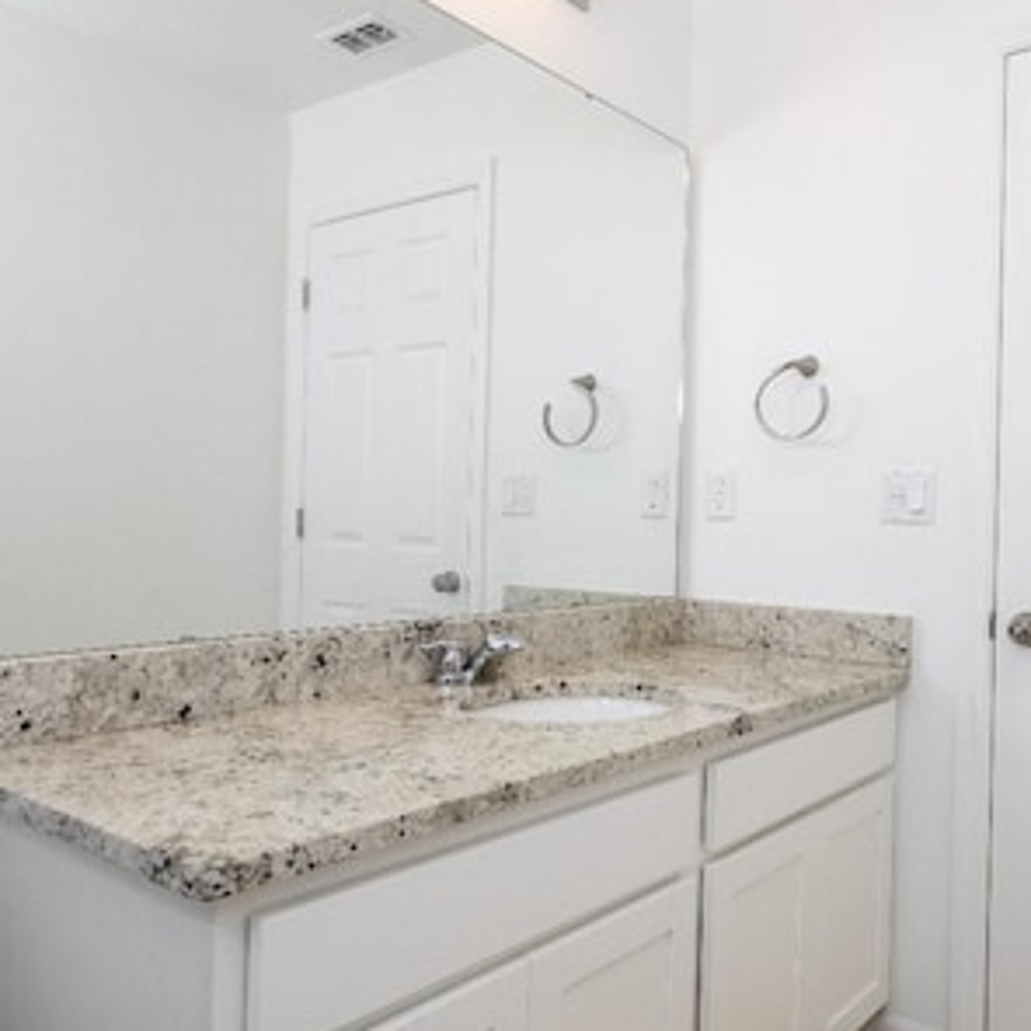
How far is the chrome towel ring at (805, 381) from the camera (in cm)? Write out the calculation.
Edges: (791, 358), (791, 444)
Actual span: about 18.4 cm
Span in pixels = 444 - 358 = 86 px
Focal length: about 970 px
Depth = focal length * actual span / span in pixels = 970 * 18.4 / 86 = 207.5 cm
